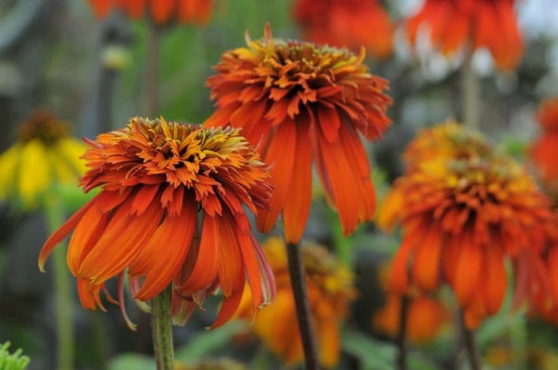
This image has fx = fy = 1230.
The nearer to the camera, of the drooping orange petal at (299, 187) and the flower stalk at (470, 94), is the drooping orange petal.
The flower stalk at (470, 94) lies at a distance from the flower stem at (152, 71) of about 0.196 metres.
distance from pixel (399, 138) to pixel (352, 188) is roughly 0.644 metres
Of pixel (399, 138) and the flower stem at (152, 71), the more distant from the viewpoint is pixel (399, 138).
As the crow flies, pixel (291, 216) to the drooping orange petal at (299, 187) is 0.010 metres.
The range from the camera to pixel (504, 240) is 0.471 metres.
